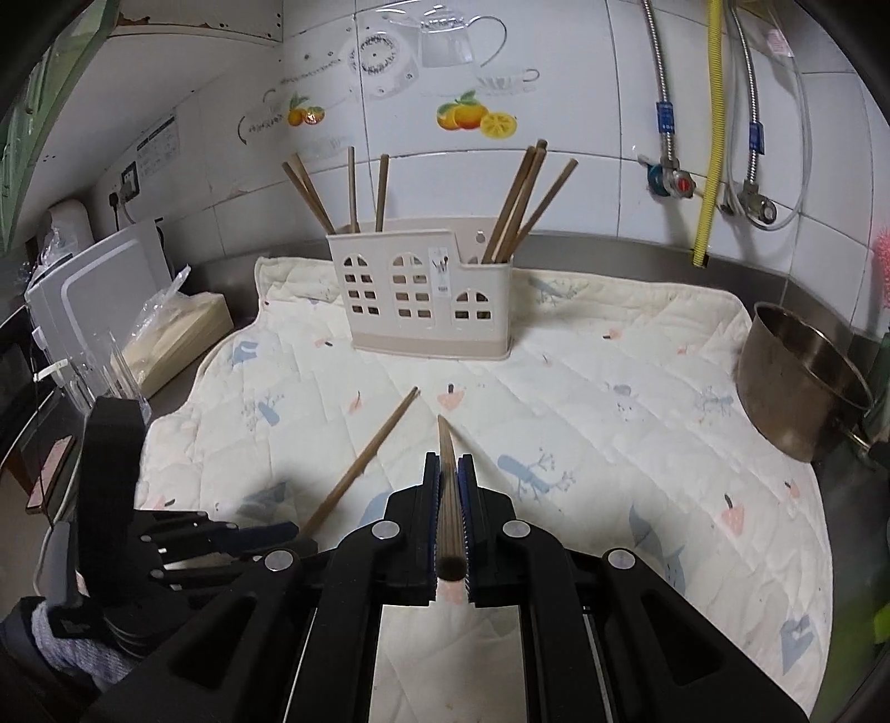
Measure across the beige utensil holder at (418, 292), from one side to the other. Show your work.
Actual size ≈ 15.7 cm
Edges: (419, 218), (419, 356)
Size in pixels = 356 − 218 = 138 px
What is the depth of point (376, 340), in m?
0.392
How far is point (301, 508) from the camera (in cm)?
22.8
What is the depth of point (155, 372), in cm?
37.4
